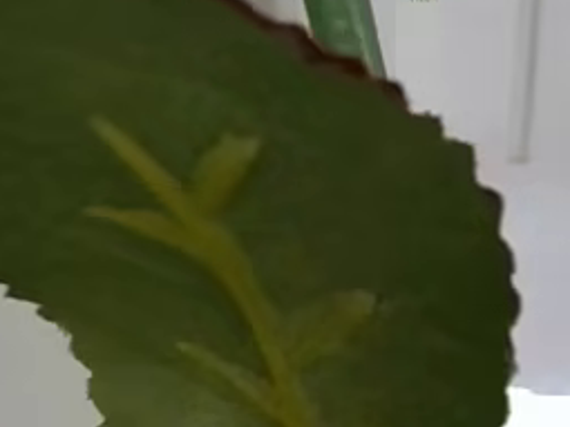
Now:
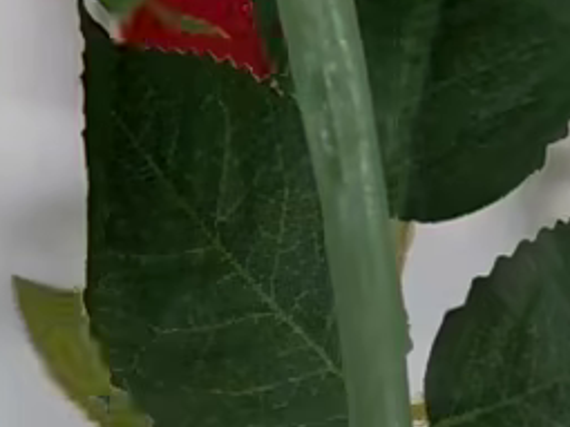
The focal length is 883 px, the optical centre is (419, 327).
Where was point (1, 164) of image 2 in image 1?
[568, 92]
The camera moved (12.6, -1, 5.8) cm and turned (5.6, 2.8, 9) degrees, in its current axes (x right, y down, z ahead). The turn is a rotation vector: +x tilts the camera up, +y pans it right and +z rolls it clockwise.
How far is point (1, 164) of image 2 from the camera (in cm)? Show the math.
Same point in image 1: (568, 92)
Lens distortion: small
With the camera's turn undone = (568, 92) rotated by (-5.6, -2.8, -9) degrees = (491, 167)
Disparity in x = 491 − 1 = 490 px
Pixels from centre = 491 − 419 = 72 px
Depth = (focal length × move right − pixels from centre × move ahead) ÷ disparity = (883 × 12.6 − 72 × 5.8) ÷ 490 = (11125.8 − 417.6) ÷ 490 = 10708.2 ÷ 490 = 21.9 cm
